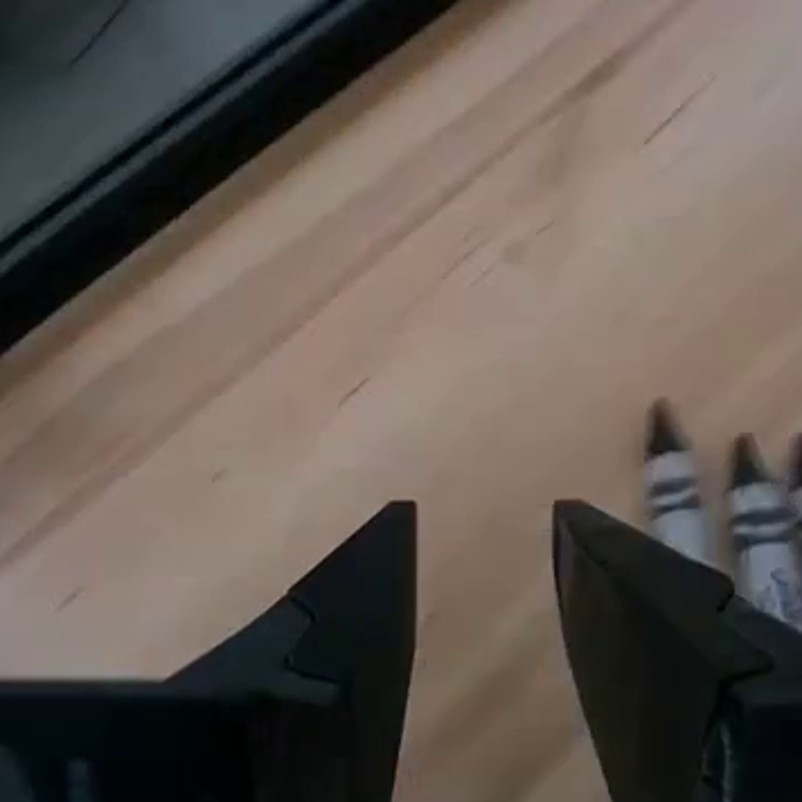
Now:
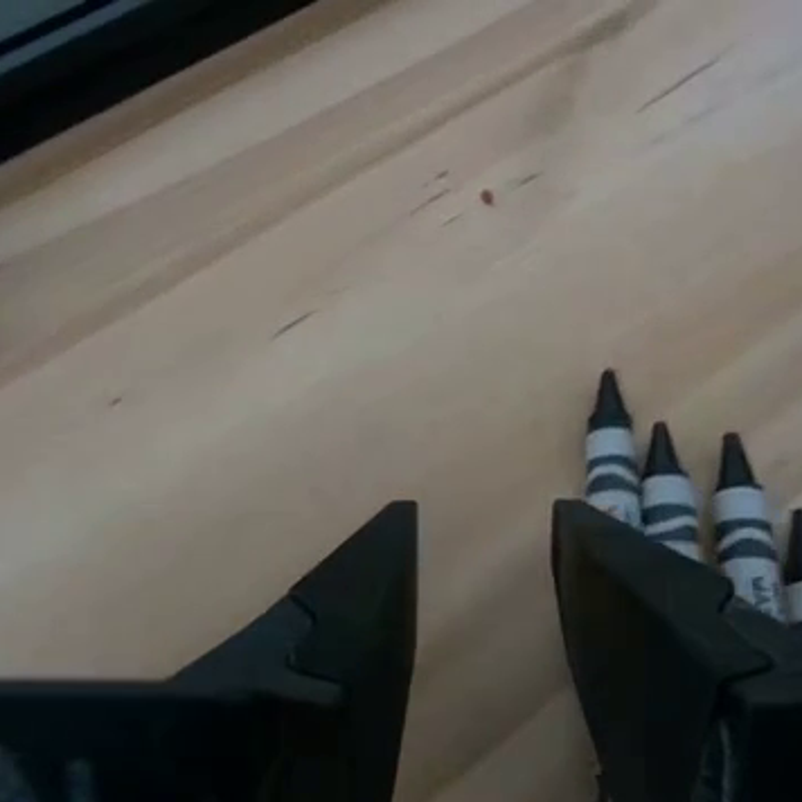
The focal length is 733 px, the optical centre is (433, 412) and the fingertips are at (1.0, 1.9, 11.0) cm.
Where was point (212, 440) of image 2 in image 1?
[303, 501]
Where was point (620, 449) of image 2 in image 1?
[682, 470]
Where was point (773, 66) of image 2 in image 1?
[761, 82]
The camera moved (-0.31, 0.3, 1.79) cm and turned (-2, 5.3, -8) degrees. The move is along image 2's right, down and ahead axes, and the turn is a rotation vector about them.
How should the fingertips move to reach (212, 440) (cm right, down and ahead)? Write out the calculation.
In image 1: (303, 501)
Lens distortion: small, but the parallax is too slight for a reliable depth
Depth ≈ 13.6 cm
Right of the camera = (x - centre x) * depth / focal length = (212 - 433) * 13.6 / 733 = -4.1 cm
Down from the camera = (y - centre y) * depth / focal length = (440 - 412) * 13.6 / 733 = 0.5 cm
From the fingertips = (right, down, depth) - fingertips = (-4.1, 0.5, 13.6) - (1.0, 1.9, 11.0) = (-5.1, -1.4, 2.6) cm
Would the fingertips close on that exact spot? no
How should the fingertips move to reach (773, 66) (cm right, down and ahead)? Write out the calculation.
In image 1: (761, 82)
Lens distortion: small
With the camera's turn undone = (761, 82) rotated by (2, -5.3, 8) degrees = (730, 108)
Disparity in x = 730 - 773 = -43 px
Pixels from centre = 730 - 433 = 297 px
Depth = (focal length * move right - pixels from centre * move ahead) / disparity = (733 * (-0.31) - 297 * 1.79) / (-43) = (-227.23 - 531.63) / (-43) = -758.86 / (-43) = 17.6 cm
Right of the camera ≈ 8.3 cm
Down from the camera ≈ -8.5 cm
From the fingertips = (right, down, depth) - fingertips = (8.3, -8.5, 17.6) - (1.0, 1.9, 11.0) = (7.3, -10.4, 6.6) cm
Would the fingertips close on that exact spot? no
